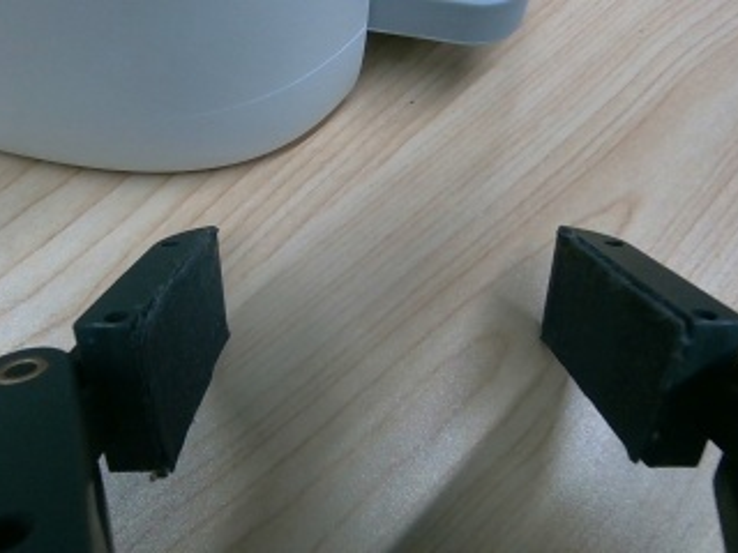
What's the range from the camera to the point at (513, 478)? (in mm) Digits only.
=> 95
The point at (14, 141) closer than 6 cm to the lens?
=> No.
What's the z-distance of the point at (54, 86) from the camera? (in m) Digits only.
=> 0.094
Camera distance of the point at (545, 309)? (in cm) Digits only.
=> 10.6
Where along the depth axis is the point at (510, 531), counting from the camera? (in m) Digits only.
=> 0.091
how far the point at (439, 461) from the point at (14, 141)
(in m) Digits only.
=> 0.116
